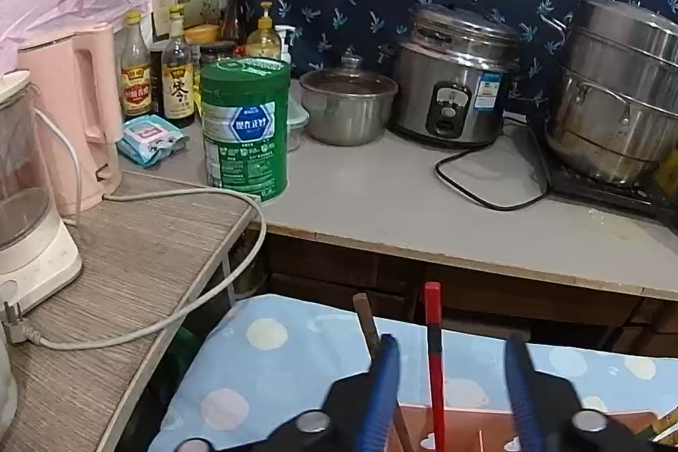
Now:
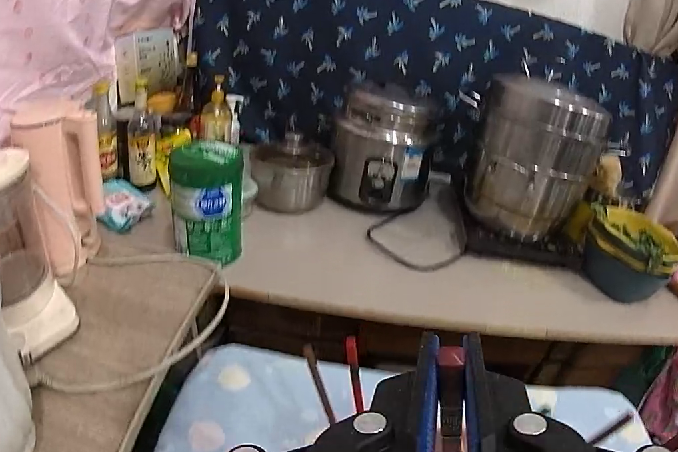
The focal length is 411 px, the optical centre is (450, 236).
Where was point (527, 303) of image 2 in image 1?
[618, 255]
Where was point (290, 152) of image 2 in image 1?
[347, 76]
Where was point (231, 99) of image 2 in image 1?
[281, 29]
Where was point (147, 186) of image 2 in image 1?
[183, 119]
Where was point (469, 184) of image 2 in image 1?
[551, 119]
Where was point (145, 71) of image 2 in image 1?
[183, 1]
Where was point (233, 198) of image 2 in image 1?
[275, 120]
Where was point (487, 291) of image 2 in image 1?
[574, 239]
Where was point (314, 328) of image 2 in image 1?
[369, 274]
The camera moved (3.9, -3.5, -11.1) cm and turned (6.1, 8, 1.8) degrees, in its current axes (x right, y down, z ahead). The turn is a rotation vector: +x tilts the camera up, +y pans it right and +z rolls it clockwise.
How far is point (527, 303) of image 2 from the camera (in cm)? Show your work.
In image 1: (618, 255)
Lens distortion: too large to triangulate
Estimated depth ≈ 76.2 cm
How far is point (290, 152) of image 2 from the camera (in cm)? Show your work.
In image 1: (347, 76)
Lens distortion: too large to triangulate
Estimated depth ≈ 80.5 cm
